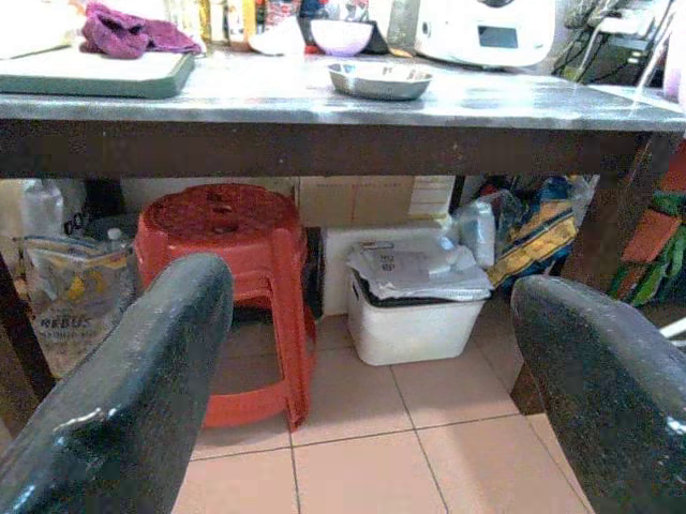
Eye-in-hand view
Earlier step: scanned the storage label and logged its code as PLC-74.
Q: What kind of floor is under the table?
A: It's a floor of pinkish-beige tiles.
Q: How much distance lies between the white bin located at (412, 305) and the spot at pixel (326, 466), point to point? In cm, please. Answer in JSON.
A: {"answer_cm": 40.2}
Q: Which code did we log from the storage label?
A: The logged code was PLC-74.
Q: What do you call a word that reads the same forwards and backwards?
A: It's called a palindrome.
Q: Estimate how far from the lens the white bin located at (412, 305) is. In cm, please. Answer in JSON.
A: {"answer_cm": 103.6}
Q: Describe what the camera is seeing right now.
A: Two dark gripper fingers point toward a cluttered table with a metal dish and other kitchen items on top, and a red plastic stool, a white bin and assorted bags underneath.
Q: More than 210 cm between the camera and the spot at pixel (240, 35)? Answer in JSON.
A: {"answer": false}
